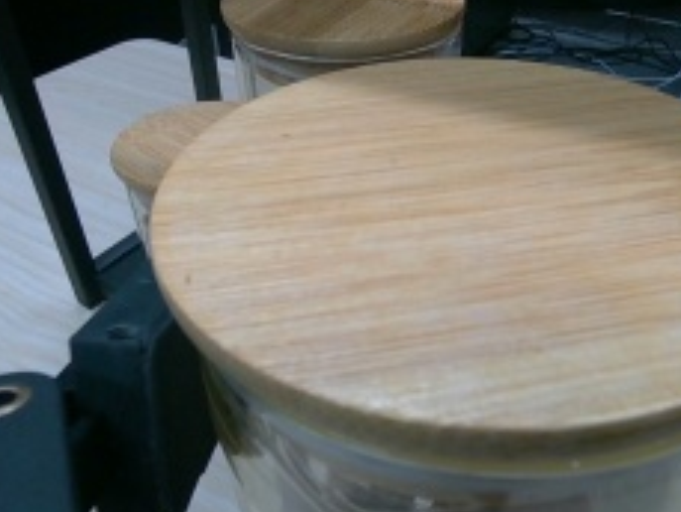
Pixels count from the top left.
[request] Tell me the distance from the viewpoint to the spot at pixel column 399, row 156. A rough figure will do. Answer in a sentence.
[reply] Measured from the camera, the spot at pixel column 399, row 156 is 80 mm away.
[request] The round bamboo lid located at column 486, row 254 — depth? A rough figure will do. Answer in a sentence. If something is missing from the image, reply "none".
[reply] Seen from the camera, the round bamboo lid located at column 486, row 254 lies at a depth of 65 mm.
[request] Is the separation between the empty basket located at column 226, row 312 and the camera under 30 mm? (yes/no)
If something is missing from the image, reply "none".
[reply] none
